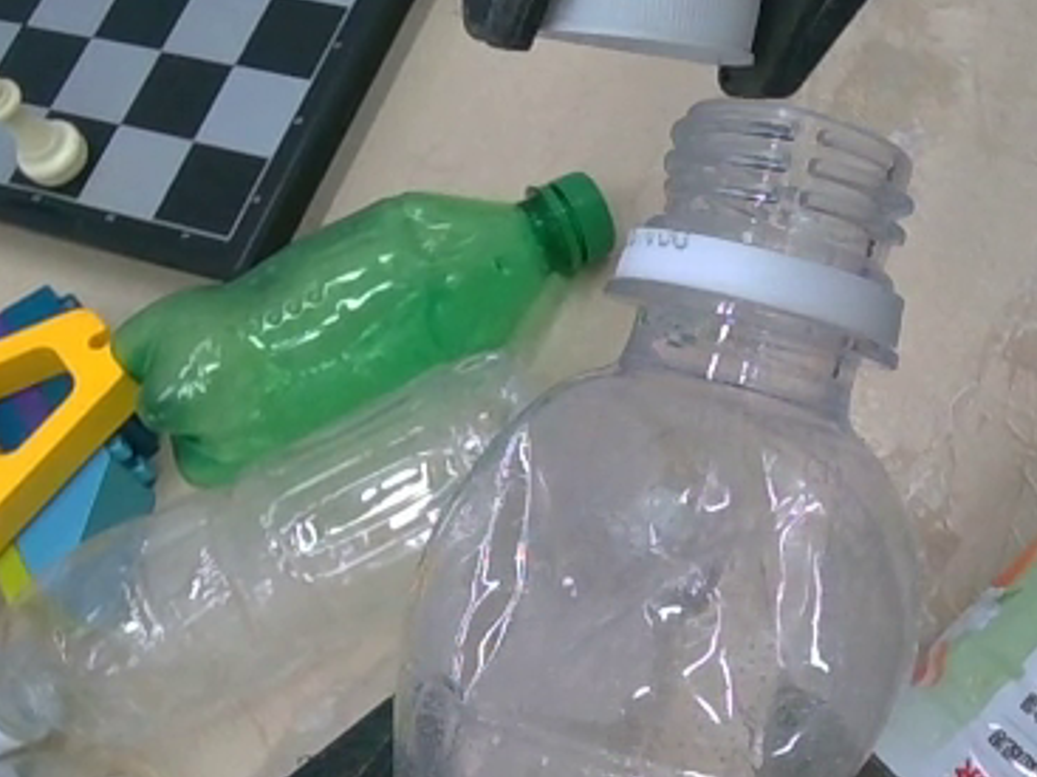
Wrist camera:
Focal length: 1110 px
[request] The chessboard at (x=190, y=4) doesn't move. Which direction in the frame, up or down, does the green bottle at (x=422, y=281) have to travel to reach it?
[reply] up
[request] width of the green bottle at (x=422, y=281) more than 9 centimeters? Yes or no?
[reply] no
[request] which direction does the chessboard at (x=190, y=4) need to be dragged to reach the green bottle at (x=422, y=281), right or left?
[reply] right
